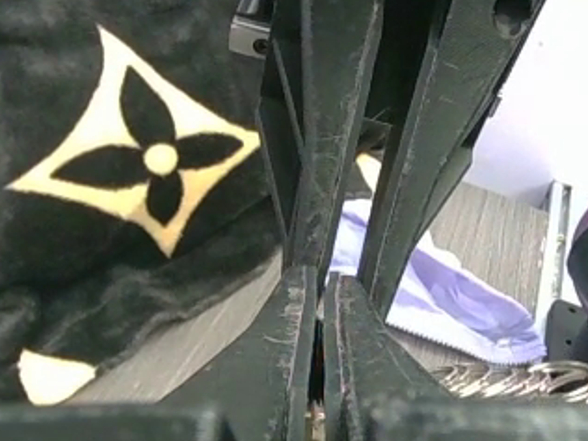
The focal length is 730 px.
distance from camera to the spot at (15,384): 39.9 centimetres
point-to-point distance the spot at (40,188)–the spot at (490,192): 43.5 centimetres
more distant: the spot at (490,192) or the spot at (200,140): The spot at (490,192)
measured depth of the spot at (54,99): 41.5 centimetres
line length the spot at (54,99) to the spot at (97,10): 5.9 centimetres
the spot at (40,188) compared to the spot at (575,322), nearer: The spot at (40,188)
depth to the spot at (97,10): 42.7 centimetres
